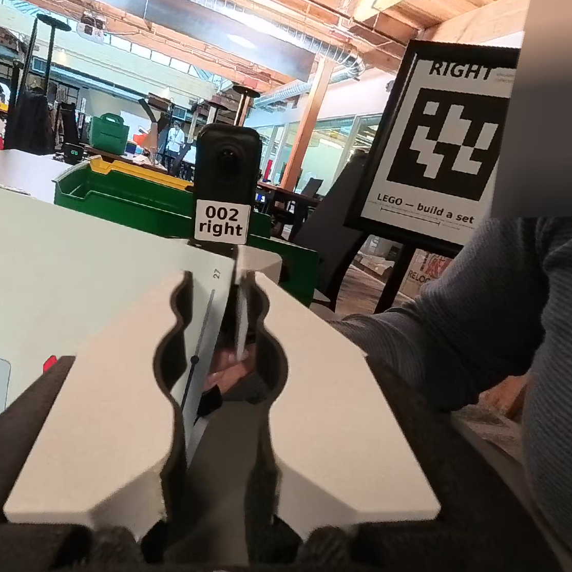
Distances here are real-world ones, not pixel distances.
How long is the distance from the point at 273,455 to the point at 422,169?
753 millimetres

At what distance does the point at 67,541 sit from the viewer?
5.3 cm

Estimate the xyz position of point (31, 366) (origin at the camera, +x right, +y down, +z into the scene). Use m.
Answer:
(-0.098, 0.031, 0.144)

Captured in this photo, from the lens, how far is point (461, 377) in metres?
0.406

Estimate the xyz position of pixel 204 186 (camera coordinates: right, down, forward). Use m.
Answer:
(-0.061, -0.069, 0.296)

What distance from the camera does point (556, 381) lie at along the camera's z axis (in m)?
0.276

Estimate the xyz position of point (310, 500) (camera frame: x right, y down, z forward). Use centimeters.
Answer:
(0.3, 3.6, 6.7)

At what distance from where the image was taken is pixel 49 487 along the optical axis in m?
0.059

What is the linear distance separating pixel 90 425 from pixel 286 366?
4.3 centimetres

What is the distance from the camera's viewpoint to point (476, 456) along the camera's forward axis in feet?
0.250

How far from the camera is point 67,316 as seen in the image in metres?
0.141

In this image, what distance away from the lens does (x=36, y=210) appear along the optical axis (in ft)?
0.443

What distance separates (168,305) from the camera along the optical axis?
0.357ft

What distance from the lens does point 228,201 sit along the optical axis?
0.986 ft
